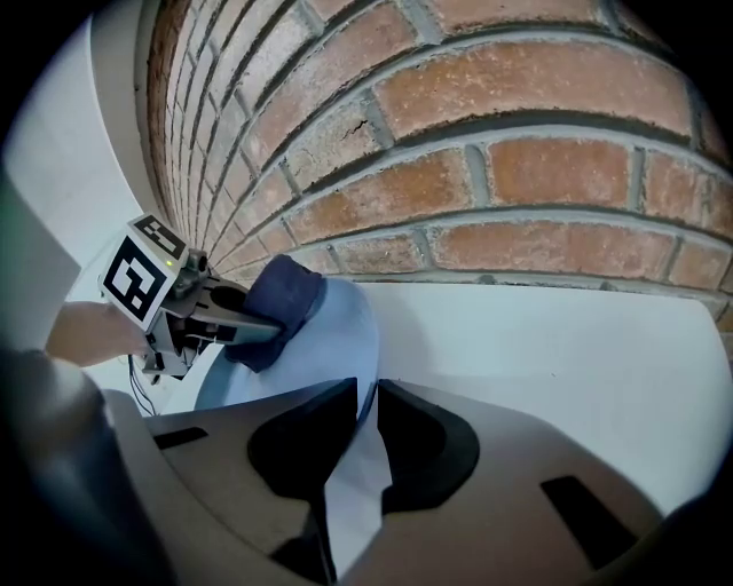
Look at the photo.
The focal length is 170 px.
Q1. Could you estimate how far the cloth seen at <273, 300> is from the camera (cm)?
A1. Roughly 18.1cm.

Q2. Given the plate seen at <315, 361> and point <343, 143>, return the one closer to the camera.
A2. Point <343, 143> is closest.

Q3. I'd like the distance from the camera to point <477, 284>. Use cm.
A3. Estimated at 15.3cm.

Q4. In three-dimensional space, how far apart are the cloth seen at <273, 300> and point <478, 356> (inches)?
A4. ~8.1in

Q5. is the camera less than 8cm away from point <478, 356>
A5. Nope.

